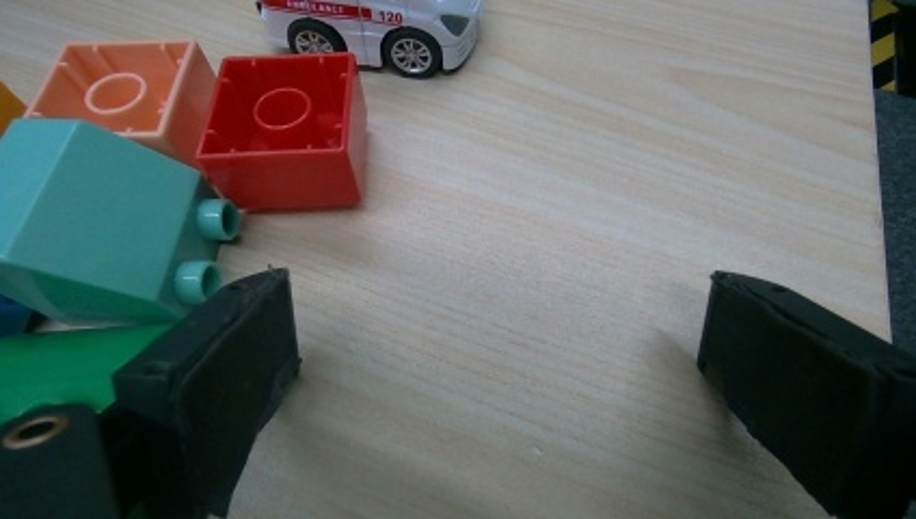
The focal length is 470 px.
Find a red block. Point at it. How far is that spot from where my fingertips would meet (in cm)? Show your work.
Where the fingertips would meet: pixel (494, 286), depth ≈ 11.2 cm
Red block: pixel (281, 130), depth ≈ 10.2 cm
Ahead = object depth - fingertip depth = 10.2 - 11.2 = -1.0 cm
Right of the fingertips ≈ -4.7 cm
Down from the fingertips ≈ -3.4 cm
Total distance = sqrt(ahead^2 + right^2 + down^2) = sqrt((-1.0)^2 + (-4.7)^2 + (-3.4)^2) = 5.9 cm
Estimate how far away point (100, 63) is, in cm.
11.2
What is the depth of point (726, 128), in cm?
13.2
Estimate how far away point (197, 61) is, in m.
0.113
